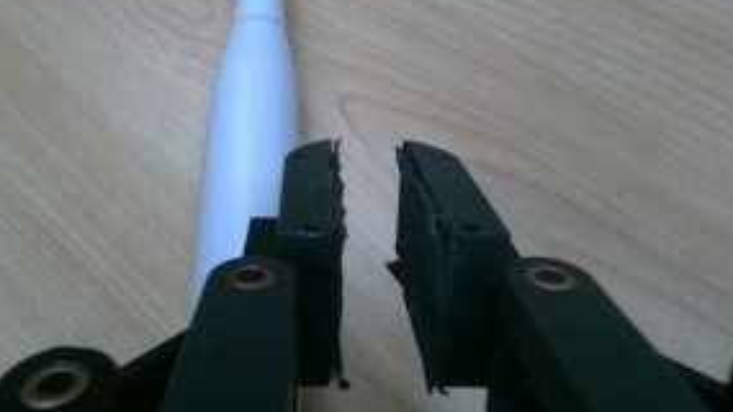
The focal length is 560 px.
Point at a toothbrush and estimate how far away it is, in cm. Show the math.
Location: (253, 132)
Endpoints: (217, 74), (294, 82)
Size in the image = √((294 − 217)² + (82 − 74)²) = 77 px
Real size ≈ 2.1 cm
Depth = focal length × real size / size in the image = 560 × 2.1 / 77 = 15.3 cm
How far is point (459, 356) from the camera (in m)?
0.077
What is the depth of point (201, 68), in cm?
17.1
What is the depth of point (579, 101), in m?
0.152
